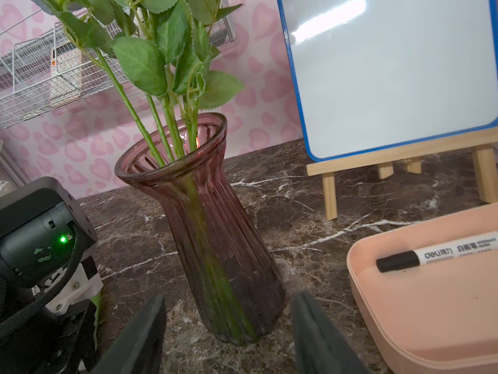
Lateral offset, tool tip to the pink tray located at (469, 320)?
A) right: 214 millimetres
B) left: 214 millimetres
A
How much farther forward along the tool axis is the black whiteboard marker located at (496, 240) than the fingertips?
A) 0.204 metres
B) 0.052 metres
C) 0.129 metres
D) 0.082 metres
C
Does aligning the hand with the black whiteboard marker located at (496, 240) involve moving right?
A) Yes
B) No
A
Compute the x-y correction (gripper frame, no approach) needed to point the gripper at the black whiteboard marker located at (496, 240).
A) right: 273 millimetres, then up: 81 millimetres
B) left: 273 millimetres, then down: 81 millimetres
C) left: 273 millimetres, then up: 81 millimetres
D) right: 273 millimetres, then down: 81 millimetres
D
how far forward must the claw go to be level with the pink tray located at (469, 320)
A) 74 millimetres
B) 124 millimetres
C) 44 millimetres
A
